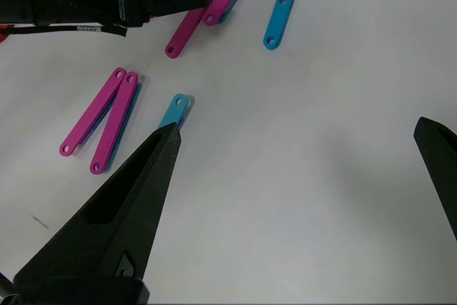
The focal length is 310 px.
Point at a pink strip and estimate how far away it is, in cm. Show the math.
Location: (105, 95)
Edge pixels: (62, 155), (124, 69)
Span in the image = √((124 - 62)² + (155 - 69)²) = 106 px
Actual span ≈ 12.9 cm
Depth = focal length × actual span / span in the image = 310 × 12.9 / 106 = 37.7 cm
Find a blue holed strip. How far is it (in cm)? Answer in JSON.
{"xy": [273, 38], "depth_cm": 34.0}
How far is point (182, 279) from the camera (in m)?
0.302
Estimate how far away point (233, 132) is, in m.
0.329
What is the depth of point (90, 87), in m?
0.404
